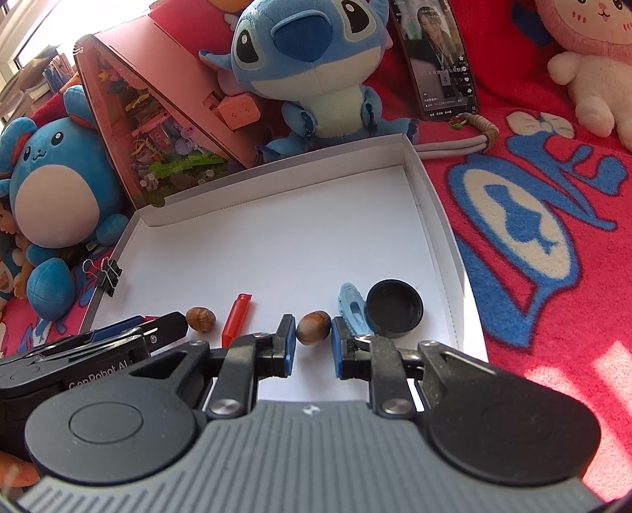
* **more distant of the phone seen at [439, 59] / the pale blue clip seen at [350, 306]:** phone
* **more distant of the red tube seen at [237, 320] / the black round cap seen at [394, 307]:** red tube
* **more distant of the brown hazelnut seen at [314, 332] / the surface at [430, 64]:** surface at [430, 64]
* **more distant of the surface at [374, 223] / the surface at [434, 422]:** surface at [374, 223]
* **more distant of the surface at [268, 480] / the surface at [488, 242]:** surface at [488, 242]
